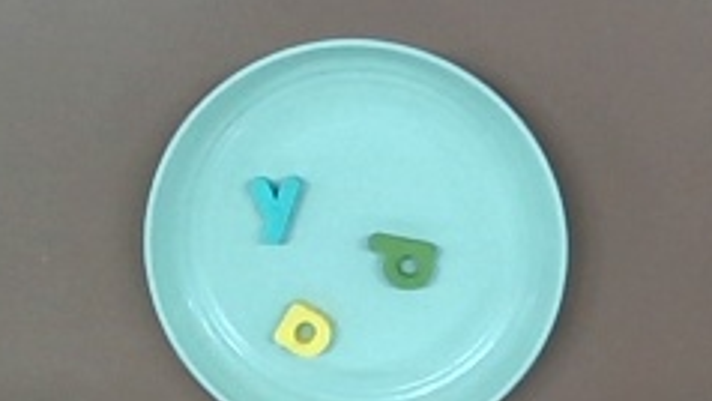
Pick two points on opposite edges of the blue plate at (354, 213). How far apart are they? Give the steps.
True span ~ 19.9 cm
Opposite edges: (145, 245), (566, 245)
Span in the image = 566 - 145 = 421 px
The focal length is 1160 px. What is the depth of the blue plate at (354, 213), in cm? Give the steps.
Depth = focal length * true span / span in the image = 1160 * 19.9 / 421 = 54.8 cm
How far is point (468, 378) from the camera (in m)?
0.567
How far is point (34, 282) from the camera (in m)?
0.577
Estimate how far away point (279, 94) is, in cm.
54.4
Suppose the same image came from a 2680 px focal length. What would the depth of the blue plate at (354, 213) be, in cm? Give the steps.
Depth = focal length * true span / span in the image = 2680 * 19.9 / 421 = 126.7 cm
